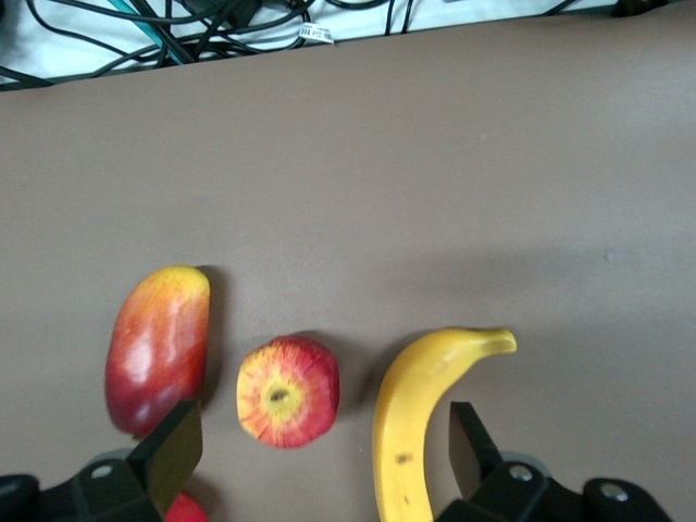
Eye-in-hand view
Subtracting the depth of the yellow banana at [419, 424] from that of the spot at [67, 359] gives 5.6 cm.
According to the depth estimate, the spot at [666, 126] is 31.2 cm from the camera.
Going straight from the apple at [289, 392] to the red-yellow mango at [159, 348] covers 9.3 cm.
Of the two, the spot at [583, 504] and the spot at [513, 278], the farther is the spot at [513, 278].
